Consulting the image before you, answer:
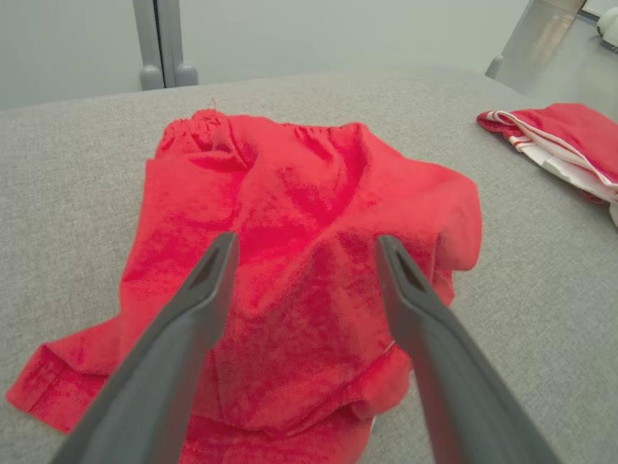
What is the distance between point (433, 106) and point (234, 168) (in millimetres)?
328

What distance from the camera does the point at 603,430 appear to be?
7.69 inches

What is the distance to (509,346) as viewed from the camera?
20.7 cm

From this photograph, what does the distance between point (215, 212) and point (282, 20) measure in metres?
0.690

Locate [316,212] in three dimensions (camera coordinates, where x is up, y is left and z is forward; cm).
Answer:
(0.9, -0.3, 15.3)

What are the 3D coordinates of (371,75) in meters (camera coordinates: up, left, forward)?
(0.209, -0.083, 0.456)

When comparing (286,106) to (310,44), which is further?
(310,44)

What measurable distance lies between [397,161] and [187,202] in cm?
11.1

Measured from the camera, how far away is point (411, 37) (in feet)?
2.817

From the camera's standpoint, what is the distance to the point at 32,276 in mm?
172

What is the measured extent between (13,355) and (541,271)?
322 millimetres

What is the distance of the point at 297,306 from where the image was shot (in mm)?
123

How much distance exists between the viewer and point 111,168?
0.774 ft

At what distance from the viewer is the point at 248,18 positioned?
64.5 centimetres

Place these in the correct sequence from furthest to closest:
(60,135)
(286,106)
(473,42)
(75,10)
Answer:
(473,42)
(75,10)
(286,106)
(60,135)

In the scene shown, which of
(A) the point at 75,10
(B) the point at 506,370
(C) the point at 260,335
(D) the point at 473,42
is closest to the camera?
(C) the point at 260,335

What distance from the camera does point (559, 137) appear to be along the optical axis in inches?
13.98

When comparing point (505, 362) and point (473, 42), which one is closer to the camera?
point (505, 362)

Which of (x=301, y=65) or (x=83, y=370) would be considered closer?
(x=83, y=370)

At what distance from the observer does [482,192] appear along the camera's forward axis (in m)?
0.300

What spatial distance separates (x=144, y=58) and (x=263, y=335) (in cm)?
66.2

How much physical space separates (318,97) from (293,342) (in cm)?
30.7

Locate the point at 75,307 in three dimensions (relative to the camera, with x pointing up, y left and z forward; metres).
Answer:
(-0.038, 0.117, 0.166)
